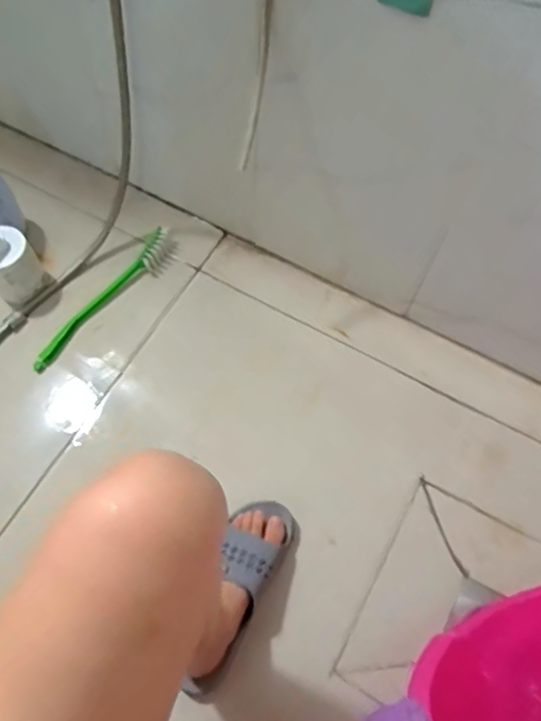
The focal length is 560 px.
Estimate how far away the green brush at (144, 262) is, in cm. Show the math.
Edges: (169, 233), (36, 373)
Physical size parallel to the image plane ≈ 33.5 cm
Apparent size = √((169 − 36)² + (373 − 233)²) = 193 px
Distance = focal length × physical size ÷ apparent size = 560 × 33.5 ÷ 193 = 97.2 cm
